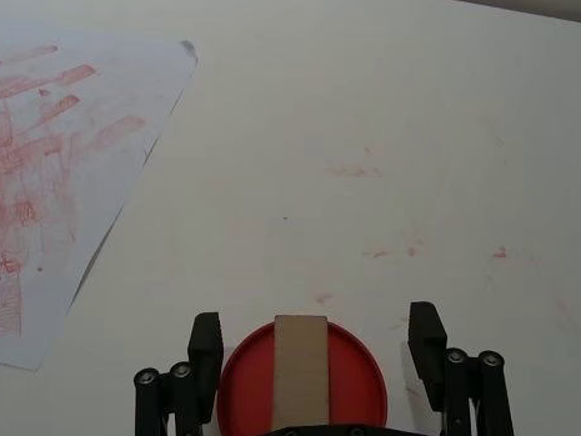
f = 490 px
Going straight from pixel (x=386, y=104) to the white counter @ (x=466, y=148) covers 5.5 centimetres.
Seen from the camera, of pixel (x=145, y=296) and the white counter @ (x=466, y=148) the further one is the white counter @ (x=466, y=148).
Looking at pixel (x=464, y=126) and pixel (x=288, y=256), the one further back is pixel (x=464, y=126).
Seen from the camera, pixel (x=526, y=179) lies at a depth of 26.5 centimetres.
Comparing pixel (x=225, y=344) with pixel (x=357, y=169), the nearer to the camera is pixel (x=225, y=344).
